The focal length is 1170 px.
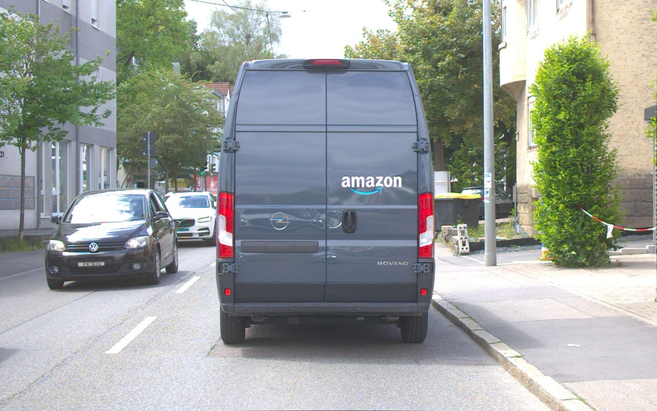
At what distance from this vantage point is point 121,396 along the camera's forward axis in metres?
8.72

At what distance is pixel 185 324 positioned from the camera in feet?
43.9

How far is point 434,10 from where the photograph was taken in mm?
41047

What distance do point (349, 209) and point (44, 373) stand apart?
2975 mm

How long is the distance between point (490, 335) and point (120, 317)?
4.76 m

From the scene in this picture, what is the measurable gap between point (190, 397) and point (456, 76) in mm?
30220

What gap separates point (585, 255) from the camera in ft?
62.0

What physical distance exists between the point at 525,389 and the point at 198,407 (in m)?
2.66

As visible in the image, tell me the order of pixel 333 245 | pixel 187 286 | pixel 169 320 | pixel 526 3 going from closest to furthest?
pixel 333 245, pixel 169 320, pixel 187 286, pixel 526 3

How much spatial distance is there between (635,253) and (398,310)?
1236 centimetres

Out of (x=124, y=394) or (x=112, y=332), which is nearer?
(x=124, y=394)

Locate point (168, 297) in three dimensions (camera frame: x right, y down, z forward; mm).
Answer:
(-2224, 1348, 16510)

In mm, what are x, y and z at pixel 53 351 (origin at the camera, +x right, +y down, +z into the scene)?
(-2613, 1430, 11238)

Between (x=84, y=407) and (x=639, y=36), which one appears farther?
(x=639, y=36)

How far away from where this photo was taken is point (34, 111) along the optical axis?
97.9 ft

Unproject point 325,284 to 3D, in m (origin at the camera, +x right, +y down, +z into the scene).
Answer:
(-0.01, 0.73, 10.42)

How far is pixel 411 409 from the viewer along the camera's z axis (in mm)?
8477

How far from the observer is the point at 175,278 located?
65.6ft

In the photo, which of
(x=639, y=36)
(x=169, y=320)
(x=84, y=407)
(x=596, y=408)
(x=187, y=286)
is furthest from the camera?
(x=639, y=36)

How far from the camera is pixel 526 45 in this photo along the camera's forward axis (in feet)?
111

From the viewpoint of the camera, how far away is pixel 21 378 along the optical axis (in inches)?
372

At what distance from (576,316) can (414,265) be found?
314 centimetres
